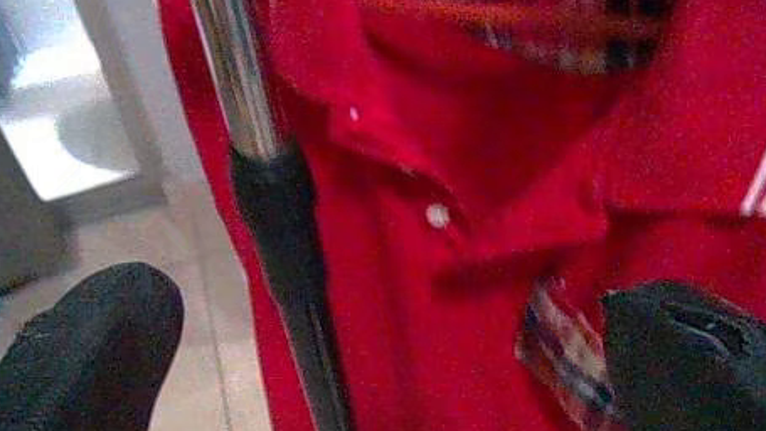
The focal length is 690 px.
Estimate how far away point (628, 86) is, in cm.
27.7
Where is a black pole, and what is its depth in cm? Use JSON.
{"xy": [273, 182], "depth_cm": 25.4}
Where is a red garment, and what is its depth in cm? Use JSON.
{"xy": [478, 223], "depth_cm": 33.3}
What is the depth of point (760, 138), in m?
0.235
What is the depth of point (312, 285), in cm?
29.5
